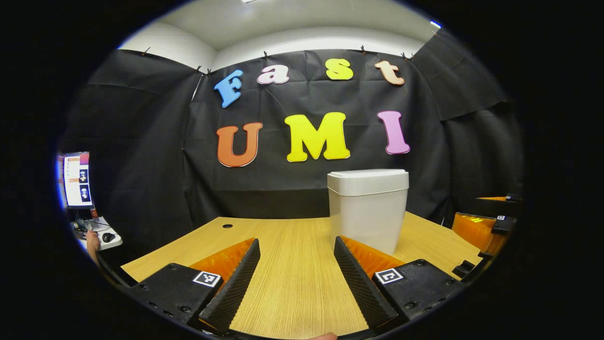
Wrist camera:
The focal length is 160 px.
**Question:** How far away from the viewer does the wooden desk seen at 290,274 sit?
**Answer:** 311 millimeters

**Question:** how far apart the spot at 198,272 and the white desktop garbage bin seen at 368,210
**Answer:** 327 millimeters

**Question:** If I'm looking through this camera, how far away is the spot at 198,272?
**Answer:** 60 millimeters

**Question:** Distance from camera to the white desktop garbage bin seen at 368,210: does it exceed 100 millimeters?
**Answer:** Yes

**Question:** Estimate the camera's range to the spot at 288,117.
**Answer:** 853 millimeters

